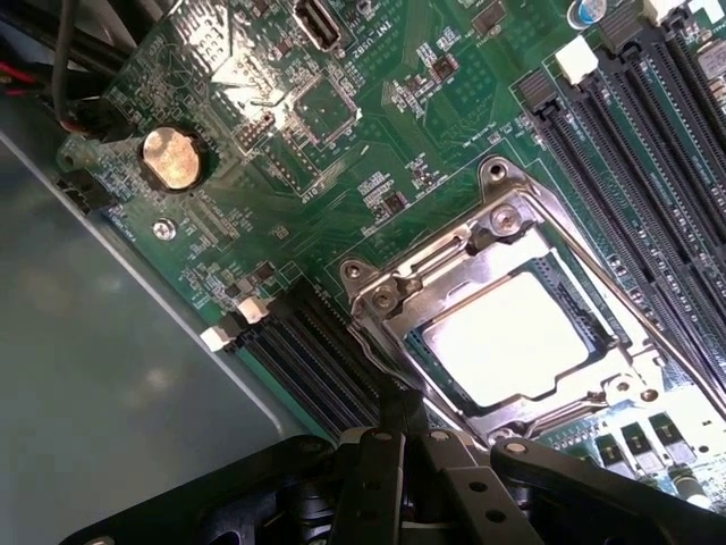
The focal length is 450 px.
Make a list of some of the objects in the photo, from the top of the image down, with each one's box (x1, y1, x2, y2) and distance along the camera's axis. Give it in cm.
1. black cable: [51, 0, 79, 131], 11.2 cm
2. green motherboard: [59, 0, 726, 385], 13.5 cm
3. black cable: [0, 2, 128, 77], 14.6 cm
4. black memory slot: [662, 10, 726, 166], 10.8 cm
5. black memory slot: [628, 43, 726, 248], 11.8 cm
6. black memory slot: [608, 66, 726, 320], 11.1 cm
7. black memory slot: [565, 79, 726, 379], 11.5 cm
8. black memory slot: [538, 106, 711, 370], 13.1 cm
9. silver screw: [490, 204, 522, 236], 13.0 cm
10. silver screw: [152, 218, 177, 242], 15.9 cm
11. silver screw: [345, 265, 361, 279], 15.3 cm
12. silver screw: [373, 288, 396, 310], 14.9 cm
13. silver screw: [640, 389, 659, 402], 14.9 cm
14. silver screw: [505, 443, 527, 454], 10.1 cm

